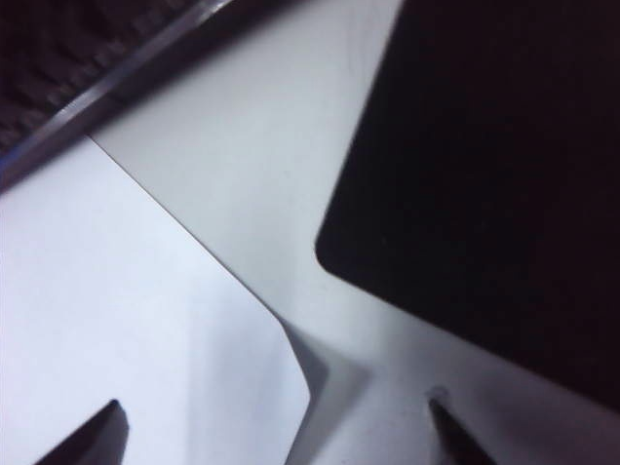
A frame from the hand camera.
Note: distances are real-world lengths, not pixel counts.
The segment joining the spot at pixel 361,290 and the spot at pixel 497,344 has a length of 3.9 centimetres.
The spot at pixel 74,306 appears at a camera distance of 22.1 centimetres.
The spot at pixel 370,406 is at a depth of 12.4 centimetres.
